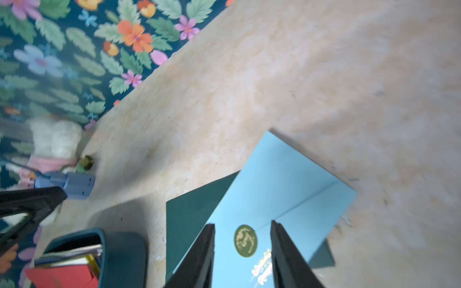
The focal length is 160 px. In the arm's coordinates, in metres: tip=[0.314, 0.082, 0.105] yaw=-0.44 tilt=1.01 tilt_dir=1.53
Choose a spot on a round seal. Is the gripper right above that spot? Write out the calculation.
Round seal: at (245, 240)
Going straight down, the gripper lands at: (283, 227)
Gap right in the picture ≈ -0.045 m
Gap up in the picture ≈ -0.013 m
Picture right, in the arm's axes = (cos(yaw), sin(yaw)) = (cos(-0.44), sin(-0.44)) = (0.905, -0.426)
Picture up, in the arm's axes = (-sin(yaw), cos(yaw)) = (0.426, 0.905)
Move = gap right × picture right + gap up × picture up = -0.045 × (0.905, -0.426) + (-0.013) × (0.426, 0.905) = (-0.046, 0.007) m
Goal = tip + move = (0.314, 0.082) + (-0.046, 0.007) = (0.268, 0.089) m
Length of the move = √((-0.046)² + 0.007²) = 0.047 m
Lined up (within 0.02 m)? 0.047 ≥ 0.02, so no
